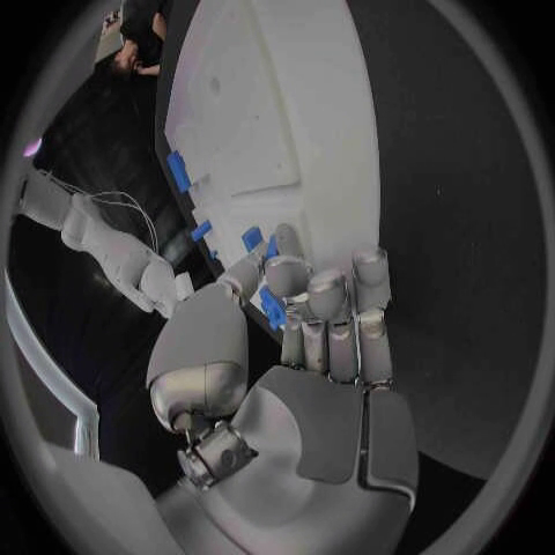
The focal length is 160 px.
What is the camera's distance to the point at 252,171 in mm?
119

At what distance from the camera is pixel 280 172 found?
101mm

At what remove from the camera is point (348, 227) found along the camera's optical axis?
0.098m

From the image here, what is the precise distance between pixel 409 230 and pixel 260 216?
0.399 feet

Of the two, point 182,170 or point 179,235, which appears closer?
point 182,170

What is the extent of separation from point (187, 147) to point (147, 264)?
0.261 m

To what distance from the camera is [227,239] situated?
0.243 meters

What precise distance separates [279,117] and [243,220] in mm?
108

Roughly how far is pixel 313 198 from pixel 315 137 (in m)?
0.034

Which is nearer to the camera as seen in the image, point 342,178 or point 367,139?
point 367,139

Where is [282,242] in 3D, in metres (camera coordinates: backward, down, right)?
(-0.118, -0.021, 0.001)

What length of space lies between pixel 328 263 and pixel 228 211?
14.6cm

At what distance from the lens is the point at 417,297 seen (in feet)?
0.272

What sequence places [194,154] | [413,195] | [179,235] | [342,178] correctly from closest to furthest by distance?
[413,195] < [342,178] < [194,154] < [179,235]

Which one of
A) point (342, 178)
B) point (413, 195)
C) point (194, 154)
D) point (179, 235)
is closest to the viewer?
point (413, 195)

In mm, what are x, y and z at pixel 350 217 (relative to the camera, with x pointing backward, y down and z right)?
(-93, -30, 45)

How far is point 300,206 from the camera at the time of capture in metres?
0.114

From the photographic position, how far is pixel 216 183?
0.187 meters

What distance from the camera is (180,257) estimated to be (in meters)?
1.115

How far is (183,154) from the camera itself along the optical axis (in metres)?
0.191

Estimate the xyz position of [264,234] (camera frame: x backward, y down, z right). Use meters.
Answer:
(-0.157, -0.035, -0.018)

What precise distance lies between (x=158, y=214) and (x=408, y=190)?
4.087ft
